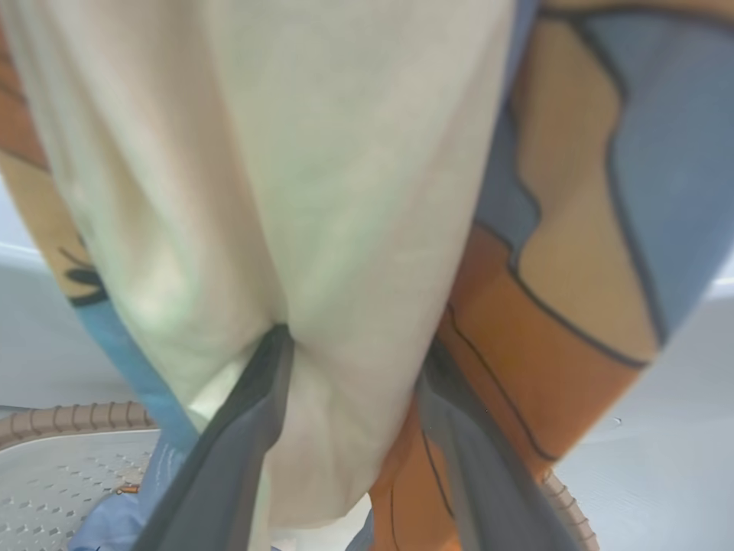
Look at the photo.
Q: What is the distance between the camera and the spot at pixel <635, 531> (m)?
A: 0.318
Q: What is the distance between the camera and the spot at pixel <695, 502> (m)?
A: 0.357
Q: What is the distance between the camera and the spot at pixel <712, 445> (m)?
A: 0.404
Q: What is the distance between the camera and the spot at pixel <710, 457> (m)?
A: 0.394
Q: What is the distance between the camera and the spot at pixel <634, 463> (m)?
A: 0.354
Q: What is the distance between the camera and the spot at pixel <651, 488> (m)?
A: 0.346
